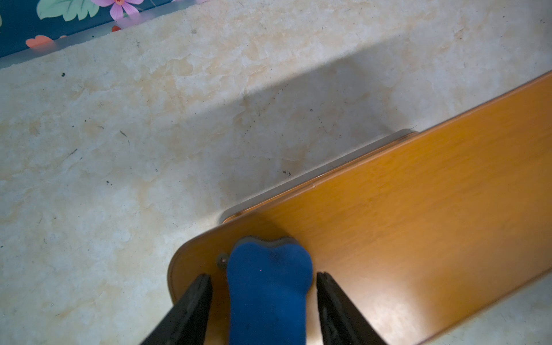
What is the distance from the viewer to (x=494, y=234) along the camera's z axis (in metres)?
0.11

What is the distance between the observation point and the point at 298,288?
82mm

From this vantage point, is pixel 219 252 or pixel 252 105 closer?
pixel 219 252

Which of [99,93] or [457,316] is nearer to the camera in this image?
[457,316]

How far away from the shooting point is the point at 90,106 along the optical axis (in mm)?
260

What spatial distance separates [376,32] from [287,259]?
34.9 centimetres

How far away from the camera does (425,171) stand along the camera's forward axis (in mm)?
111

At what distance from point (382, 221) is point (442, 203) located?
0.04m

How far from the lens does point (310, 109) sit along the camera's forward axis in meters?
0.27

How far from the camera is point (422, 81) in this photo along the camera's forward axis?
0.929 ft

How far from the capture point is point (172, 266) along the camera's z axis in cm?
10.1

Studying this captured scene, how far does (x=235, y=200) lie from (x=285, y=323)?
0.18 meters

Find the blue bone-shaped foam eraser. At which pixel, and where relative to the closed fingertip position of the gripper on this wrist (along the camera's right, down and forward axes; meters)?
(268, 298), offset (0.000, -0.002, -0.015)

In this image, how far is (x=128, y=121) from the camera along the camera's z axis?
259 mm

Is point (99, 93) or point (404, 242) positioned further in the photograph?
point (99, 93)

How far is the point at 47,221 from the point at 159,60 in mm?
241

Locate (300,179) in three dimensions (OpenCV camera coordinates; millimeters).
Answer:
(44, 7, 258)

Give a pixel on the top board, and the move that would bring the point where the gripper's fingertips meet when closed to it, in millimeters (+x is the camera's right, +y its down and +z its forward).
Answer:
(418, 209), offset (86, -32, 14)

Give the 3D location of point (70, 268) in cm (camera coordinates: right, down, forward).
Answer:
(-24.0, 10.8, 23.4)
